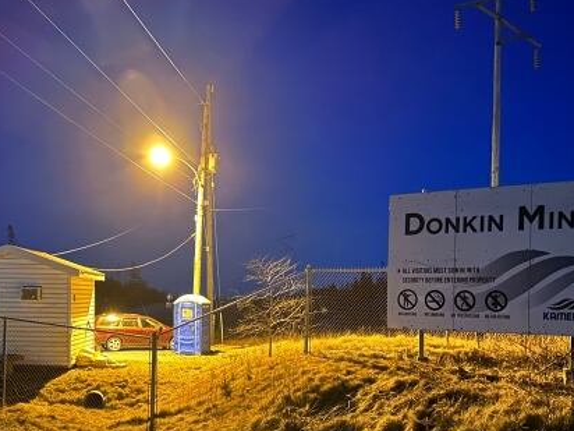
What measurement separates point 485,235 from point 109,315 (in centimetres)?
1552

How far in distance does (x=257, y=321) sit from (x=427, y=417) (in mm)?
13818

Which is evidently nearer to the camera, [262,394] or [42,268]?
[262,394]

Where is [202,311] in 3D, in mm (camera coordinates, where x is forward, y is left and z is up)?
(21271, 2867, -3256)

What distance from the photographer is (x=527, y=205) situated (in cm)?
993

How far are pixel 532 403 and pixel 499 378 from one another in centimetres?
161

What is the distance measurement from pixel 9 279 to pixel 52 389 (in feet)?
13.8

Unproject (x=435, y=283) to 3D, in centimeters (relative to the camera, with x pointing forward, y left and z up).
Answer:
(1049, -234, -110)

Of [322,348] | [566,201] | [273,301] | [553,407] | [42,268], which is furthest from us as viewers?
[273,301]

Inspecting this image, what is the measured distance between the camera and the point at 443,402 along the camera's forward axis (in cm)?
809

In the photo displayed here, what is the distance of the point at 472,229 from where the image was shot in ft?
33.8

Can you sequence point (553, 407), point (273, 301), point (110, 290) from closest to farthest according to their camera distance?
1. point (553, 407)
2. point (273, 301)
3. point (110, 290)

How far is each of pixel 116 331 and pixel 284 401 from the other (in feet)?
44.0

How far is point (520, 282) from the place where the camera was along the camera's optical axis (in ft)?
32.5

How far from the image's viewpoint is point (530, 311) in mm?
9778

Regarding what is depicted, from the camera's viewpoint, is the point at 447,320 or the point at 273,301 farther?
the point at 273,301

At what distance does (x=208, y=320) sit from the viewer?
71.1 ft

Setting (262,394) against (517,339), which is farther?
(517,339)

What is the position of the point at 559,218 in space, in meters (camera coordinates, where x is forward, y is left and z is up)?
(9.72, -3.90, -0.05)

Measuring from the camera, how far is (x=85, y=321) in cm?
1821

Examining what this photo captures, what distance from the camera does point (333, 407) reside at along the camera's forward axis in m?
9.22

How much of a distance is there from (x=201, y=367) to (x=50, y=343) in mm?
4215

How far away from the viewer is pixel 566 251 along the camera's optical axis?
964 cm
